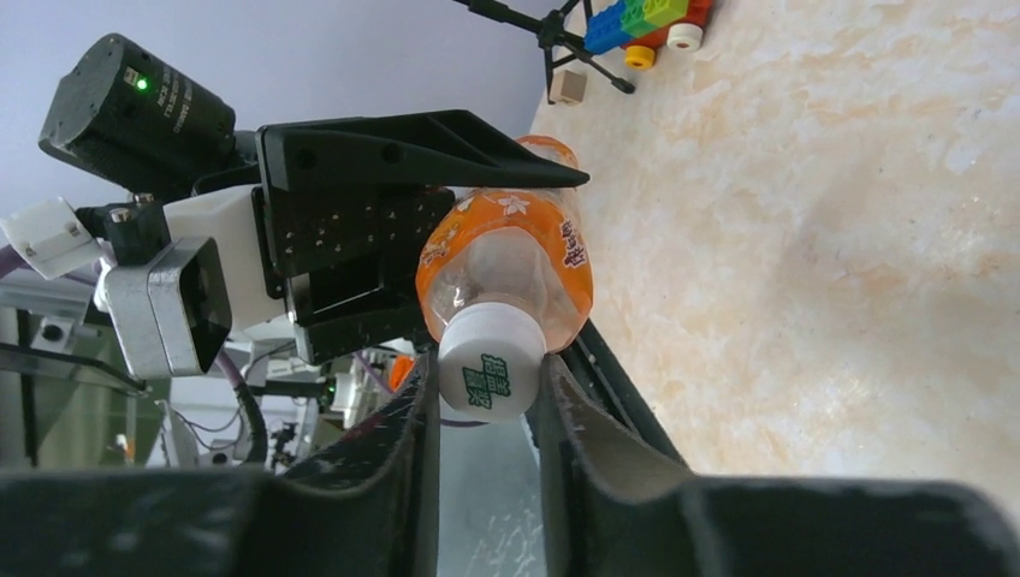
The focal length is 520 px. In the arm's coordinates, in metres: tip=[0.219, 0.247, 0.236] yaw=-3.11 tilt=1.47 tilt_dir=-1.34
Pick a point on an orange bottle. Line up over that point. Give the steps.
Orange bottle: at (504, 267)
Going straight down, the gripper lands at: (936, 436)
Error right in the picture ≈ 0.000 m
Error up in the picture ≈ 0.033 m
Picture right, in the arm's axes = (cos(yaw), sin(yaw)) = (cos(-3.11), sin(-3.11)) = (-1.000, -0.032)
Picture up, in the arm's axes = (-sin(yaw), cos(yaw)) = (0.032, -1.000)
Move = error right × picture right + error up × picture up = 0.000 × (-1.000, -0.032) + 0.033 × (0.032, -1.000) = (0.001, -0.033) m
Target = tip + move = (0.219, 0.247) + (0.001, -0.033) = (0.220, 0.214) m
Distance to move = √(0.001² + (-0.033)²) = 0.033 m
Lined up already (within 0.02 m)? 0.033 ≥ 0.02, so no
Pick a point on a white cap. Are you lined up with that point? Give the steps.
White cap: at (493, 339)
Going straight down, the gripper lands at: (936, 436)
Error right in the picture ≈ 0.015 m (as if seen from straight overhead; perspective puts the point's pixel left of the landing spot)
Error up in the picture ≈ 0.001 m
Picture right, in the arm's axes = (cos(yaw), sin(yaw)) = (cos(-3.11), sin(-3.11)) = (-1.000, -0.032)
Picture up, in the arm's axes = (-sin(yaw), cos(yaw)) = (0.032, -1.000)
Move = error right × picture right + error up × picture up = 0.015 × (-1.000, -0.032) + 0.001 × (0.032, -1.000) = (-0.015, -0.001) m
Target = tip + move = (0.219, 0.247) + (-0.015, -0.001) = (0.204, 0.246) m
Distance to move = √((-0.015)² + (-0.001)²) = 0.015 m
Lined up (within 0.02 m)? 0.015 < 0.02, so yes
